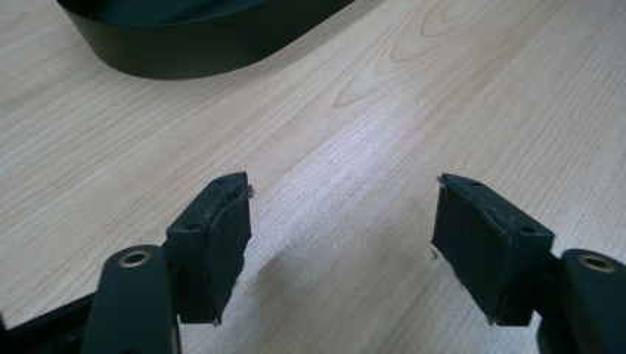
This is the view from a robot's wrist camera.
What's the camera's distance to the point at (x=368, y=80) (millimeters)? 166 millimeters
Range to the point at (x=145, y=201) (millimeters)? 133 millimeters
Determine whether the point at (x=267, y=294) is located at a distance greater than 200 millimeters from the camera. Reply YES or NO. NO
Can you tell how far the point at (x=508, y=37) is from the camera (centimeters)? 18.0 centimeters
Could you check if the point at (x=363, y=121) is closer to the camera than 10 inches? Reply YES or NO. YES
